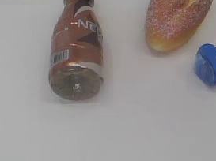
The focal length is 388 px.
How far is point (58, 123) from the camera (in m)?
0.415
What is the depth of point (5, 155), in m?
0.402
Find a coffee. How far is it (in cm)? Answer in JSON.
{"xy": [77, 55], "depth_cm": 39.0}
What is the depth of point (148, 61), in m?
0.447
